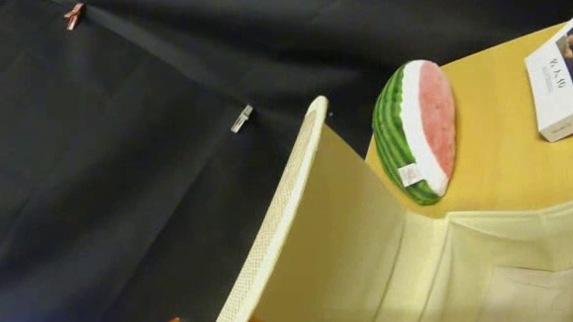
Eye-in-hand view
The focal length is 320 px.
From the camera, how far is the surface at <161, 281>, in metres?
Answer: About 0.822 metres.
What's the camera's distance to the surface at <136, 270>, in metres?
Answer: About 0.802 metres.
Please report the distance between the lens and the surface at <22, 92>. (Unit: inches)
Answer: About 30.5 inches.
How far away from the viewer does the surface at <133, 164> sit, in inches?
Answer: About 34.3 inches.
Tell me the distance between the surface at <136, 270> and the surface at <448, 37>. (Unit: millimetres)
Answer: About 1068 millimetres.
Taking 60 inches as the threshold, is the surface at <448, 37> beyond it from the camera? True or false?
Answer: False.
